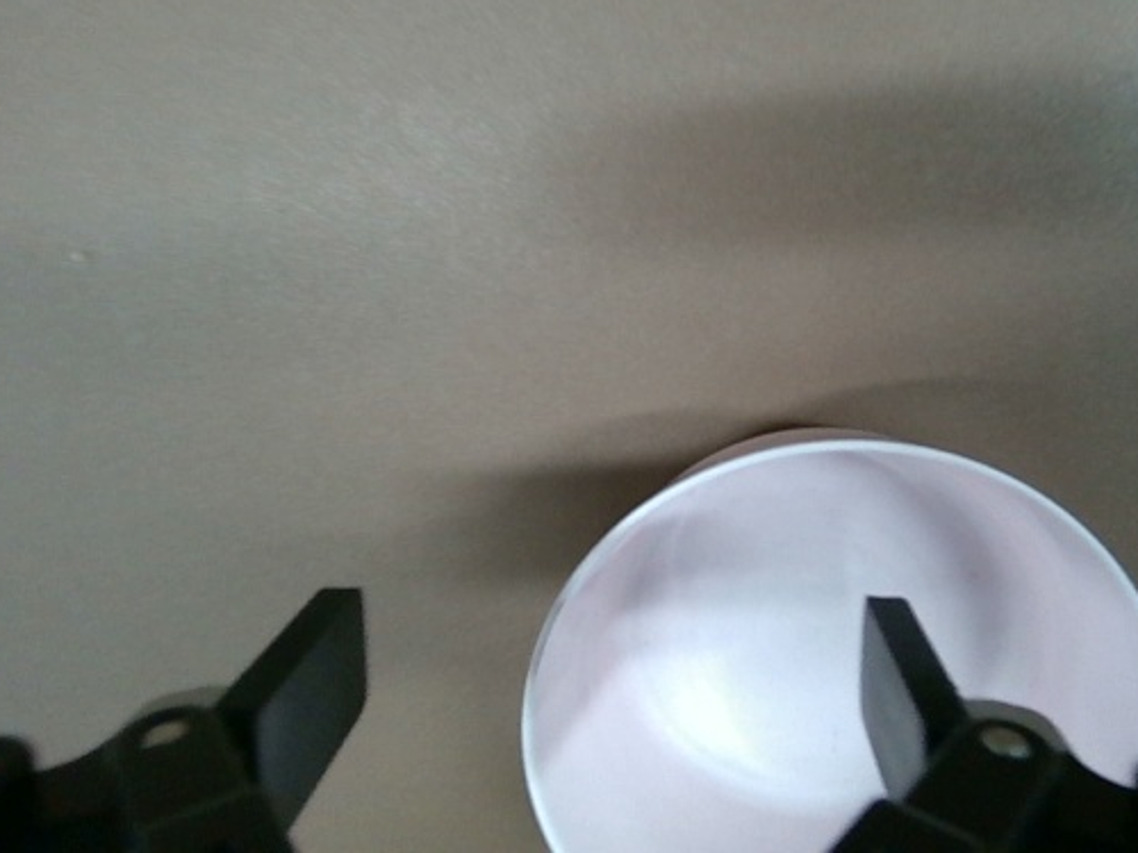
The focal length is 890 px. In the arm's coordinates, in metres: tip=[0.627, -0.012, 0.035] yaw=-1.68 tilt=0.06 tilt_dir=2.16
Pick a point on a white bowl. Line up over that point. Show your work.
White bowl: at (690, 722)
Going straight down, the gripper lands at: (628, 585)
Offset right in the image ≈ 0.014 m
Offset up in the image ≈ -0.034 m
Image right, in the arm's axes = (cos(yaw), sin(yaw)) = (cos(-1.68), sin(-1.68)) = (-0.109, -0.994)
Image up, in the arm's axes = (-sin(yaw), cos(yaw)) = (0.994, -0.109)
Move = offset right × image right + offset up × image up = 0.014 × (-0.109, -0.994) + (-0.034) × (0.994, -0.109) = (-0.035, -0.010) m
Goal = tip + move = (0.627, -0.012) + (-0.035, -0.010) = (0.592, -0.022) m
Length of the move = √((-0.035)² + (-0.010)²) = 0.036 m
Lined up already (within 0.02 m)? 0.036 ≥ 0.02, so no
